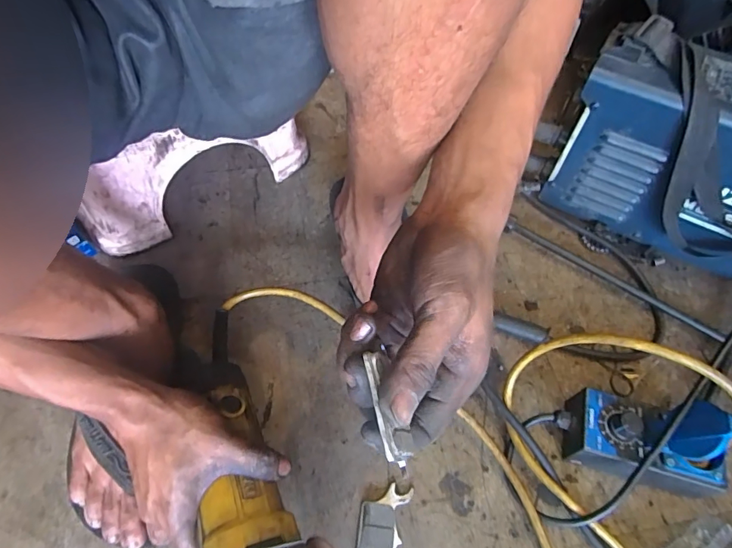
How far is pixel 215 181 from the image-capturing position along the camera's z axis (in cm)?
59.8

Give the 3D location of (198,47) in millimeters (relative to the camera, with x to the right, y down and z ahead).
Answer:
(-121, -162, 336)

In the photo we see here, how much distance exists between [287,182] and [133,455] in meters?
0.390

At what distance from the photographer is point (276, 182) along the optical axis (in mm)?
592

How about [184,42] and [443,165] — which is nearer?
[443,165]

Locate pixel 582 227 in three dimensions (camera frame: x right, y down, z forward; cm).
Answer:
(26.9, -5.6, 57.1)

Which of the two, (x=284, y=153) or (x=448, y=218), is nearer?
(x=448, y=218)

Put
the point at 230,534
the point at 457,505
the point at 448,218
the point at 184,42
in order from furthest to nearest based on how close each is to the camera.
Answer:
1. the point at 457,505
2. the point at 184,42
3. the point at 230,534
4. the point at 448,218

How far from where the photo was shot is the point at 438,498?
0.390m

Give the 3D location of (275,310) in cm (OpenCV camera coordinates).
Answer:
(-9.9, 4.1, 48.9)

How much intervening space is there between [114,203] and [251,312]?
18.2 centimetres

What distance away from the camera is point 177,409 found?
30.8cm

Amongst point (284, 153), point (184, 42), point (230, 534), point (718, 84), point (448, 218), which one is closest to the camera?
point (448, 218)

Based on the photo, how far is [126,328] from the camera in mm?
348

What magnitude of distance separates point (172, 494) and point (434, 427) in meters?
0.186

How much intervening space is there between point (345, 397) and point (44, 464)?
27.8 cm

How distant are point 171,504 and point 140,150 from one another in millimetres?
332

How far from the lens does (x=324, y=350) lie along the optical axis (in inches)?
18.26

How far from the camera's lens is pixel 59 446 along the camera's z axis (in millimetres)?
399

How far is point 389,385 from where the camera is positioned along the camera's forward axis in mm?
201

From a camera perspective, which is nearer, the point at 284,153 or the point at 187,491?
the point at 187,491

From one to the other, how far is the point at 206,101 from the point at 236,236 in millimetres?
191

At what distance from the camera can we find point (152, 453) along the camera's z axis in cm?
29.6
